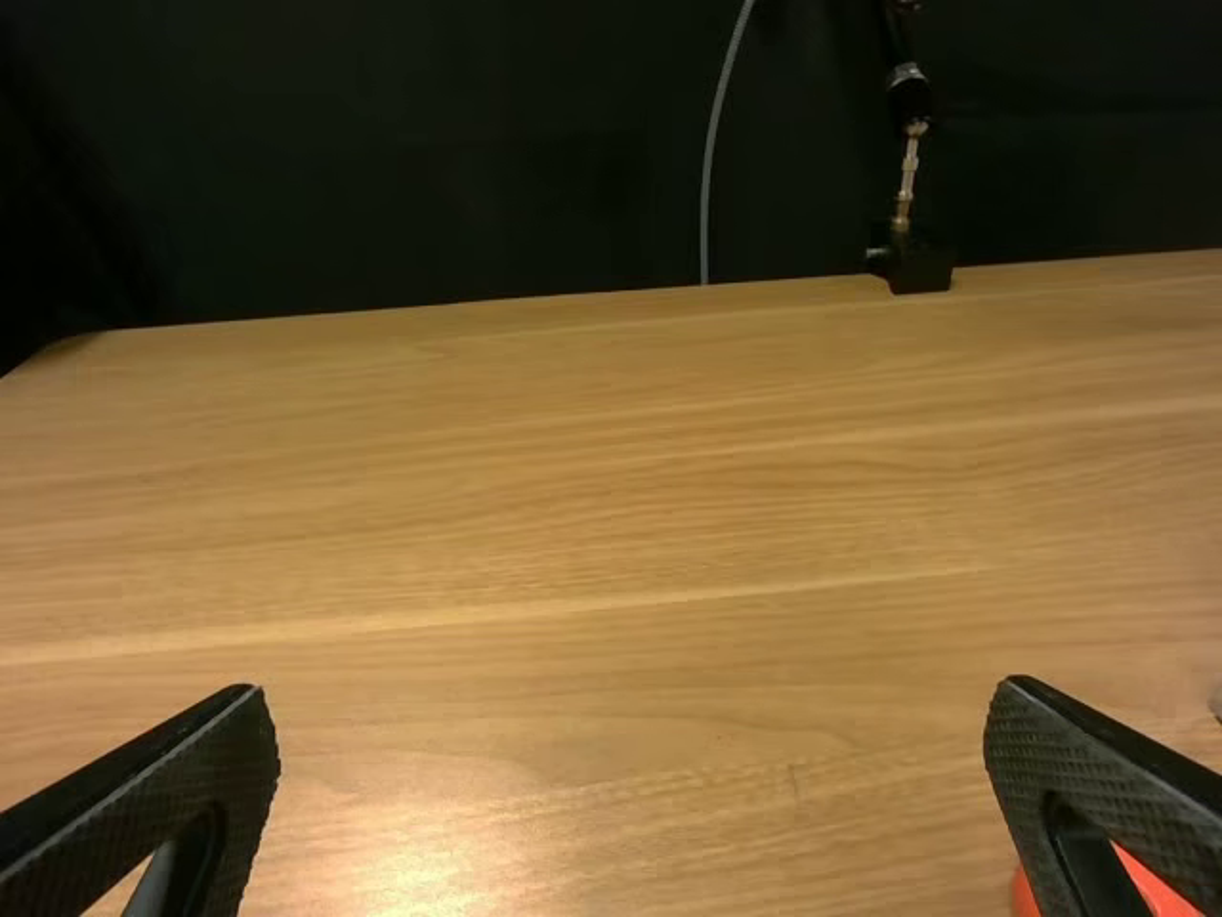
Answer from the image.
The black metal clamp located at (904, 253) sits 56 cm from the camera.
